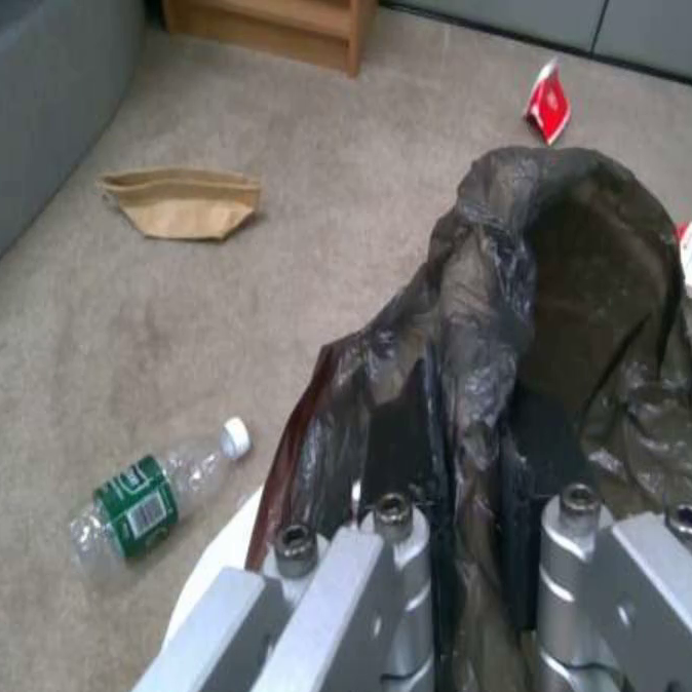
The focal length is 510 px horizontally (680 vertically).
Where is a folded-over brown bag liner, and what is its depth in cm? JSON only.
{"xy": [170, 203], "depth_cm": 74.2}
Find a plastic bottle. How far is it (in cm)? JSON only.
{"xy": [129, 514], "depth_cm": 46.6}
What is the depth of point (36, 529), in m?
0.51
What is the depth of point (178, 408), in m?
0.60
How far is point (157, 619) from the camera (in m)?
0.48
